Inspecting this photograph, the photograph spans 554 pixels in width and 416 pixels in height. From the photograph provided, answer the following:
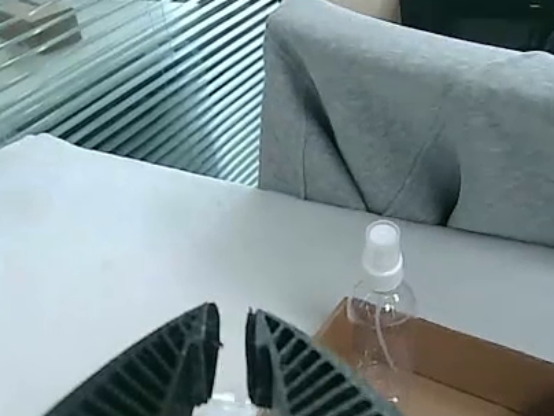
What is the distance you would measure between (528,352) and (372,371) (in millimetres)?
138

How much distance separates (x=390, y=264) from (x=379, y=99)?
0.22 m

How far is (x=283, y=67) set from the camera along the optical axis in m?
0.60

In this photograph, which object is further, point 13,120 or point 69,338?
point 13,120

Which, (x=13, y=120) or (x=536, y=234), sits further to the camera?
(x=13, y=120)

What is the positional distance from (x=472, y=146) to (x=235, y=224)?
10.68 inches

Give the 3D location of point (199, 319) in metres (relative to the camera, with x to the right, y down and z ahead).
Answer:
(-0.016, 0.024, 0.129)

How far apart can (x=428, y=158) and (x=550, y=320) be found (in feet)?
0.59

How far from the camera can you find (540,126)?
51.9 centimetres

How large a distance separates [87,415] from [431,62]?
18.66 inches

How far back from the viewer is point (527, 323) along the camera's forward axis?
0.53 metres

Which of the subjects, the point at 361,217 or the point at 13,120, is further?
the point at 13,120

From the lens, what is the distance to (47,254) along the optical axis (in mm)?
677

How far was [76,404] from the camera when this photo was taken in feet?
0.32

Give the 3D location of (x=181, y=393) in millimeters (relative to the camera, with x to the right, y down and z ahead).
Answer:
(-18, 35, 113)

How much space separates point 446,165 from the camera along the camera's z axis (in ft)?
1.94

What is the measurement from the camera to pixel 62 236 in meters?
0.70

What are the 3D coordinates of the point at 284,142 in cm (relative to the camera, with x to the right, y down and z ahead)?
(0.8, -7.2, 68.7)

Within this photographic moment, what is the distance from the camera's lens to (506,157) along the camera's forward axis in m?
0.55

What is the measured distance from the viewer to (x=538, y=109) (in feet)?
1.67

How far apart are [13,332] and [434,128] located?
43.4cm
